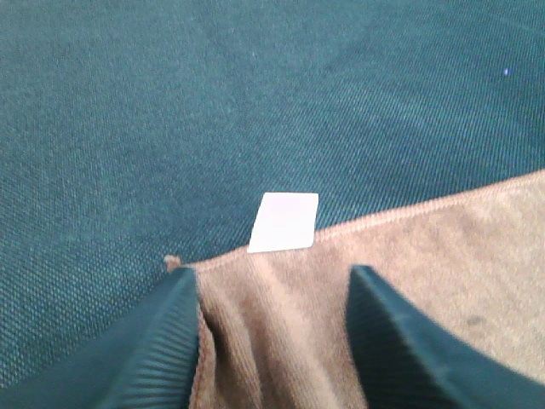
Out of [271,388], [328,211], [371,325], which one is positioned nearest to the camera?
[371,325]

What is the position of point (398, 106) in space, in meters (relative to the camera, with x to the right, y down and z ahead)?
(0.077, -0.047, 0.252)

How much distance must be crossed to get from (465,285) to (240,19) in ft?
0.730

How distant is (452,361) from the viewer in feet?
0.238

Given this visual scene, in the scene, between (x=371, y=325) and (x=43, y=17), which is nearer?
(x=371, y=325)

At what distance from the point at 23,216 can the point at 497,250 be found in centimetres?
22.8

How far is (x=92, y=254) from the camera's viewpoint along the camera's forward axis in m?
0.195

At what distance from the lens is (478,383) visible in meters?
0.065

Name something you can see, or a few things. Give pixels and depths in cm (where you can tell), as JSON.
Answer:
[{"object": "white tag", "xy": [286, 221]}, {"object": "towel", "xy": [442, 273], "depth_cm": 19.2}]

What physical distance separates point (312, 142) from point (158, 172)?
86 millimetres

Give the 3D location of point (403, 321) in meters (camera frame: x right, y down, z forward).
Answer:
(0.027, 0.028, 0.087)

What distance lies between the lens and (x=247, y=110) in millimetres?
251

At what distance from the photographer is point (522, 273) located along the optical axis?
7.54 inches

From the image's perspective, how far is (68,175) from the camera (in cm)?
22.3

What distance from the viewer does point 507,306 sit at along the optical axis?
183 mm

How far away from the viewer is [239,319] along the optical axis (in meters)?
0.176

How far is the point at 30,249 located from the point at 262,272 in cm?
10.9

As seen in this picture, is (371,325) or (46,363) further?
(46,363)
